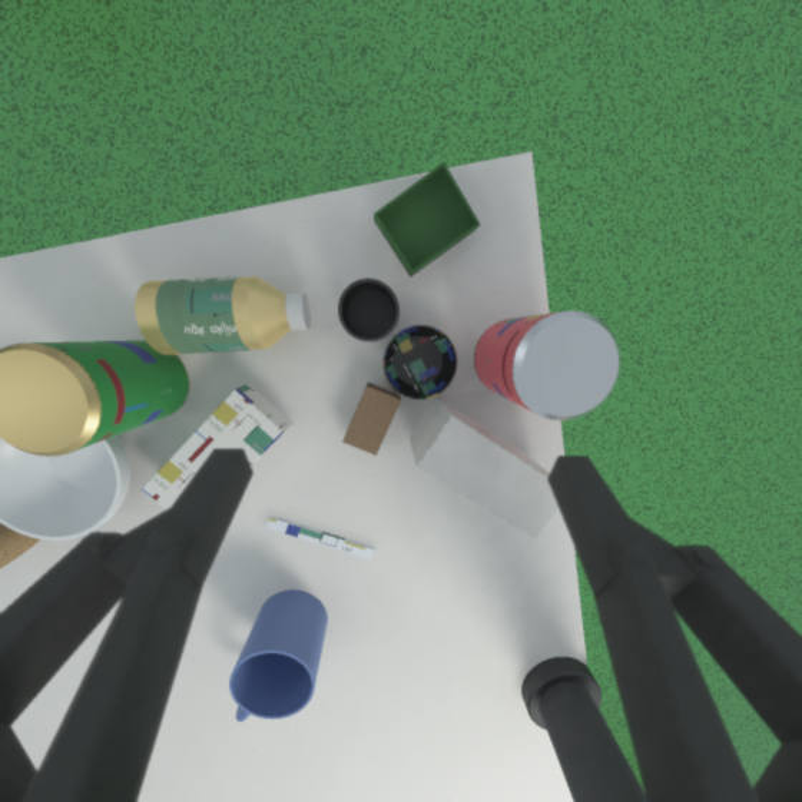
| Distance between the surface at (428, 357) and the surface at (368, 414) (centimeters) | 8.0cm |
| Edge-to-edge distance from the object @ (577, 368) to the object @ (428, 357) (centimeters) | 2.0cm |
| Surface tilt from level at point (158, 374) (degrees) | 90 deg |
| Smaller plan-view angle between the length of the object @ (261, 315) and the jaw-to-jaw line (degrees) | 4 deg |
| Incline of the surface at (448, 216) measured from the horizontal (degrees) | 0 deg |
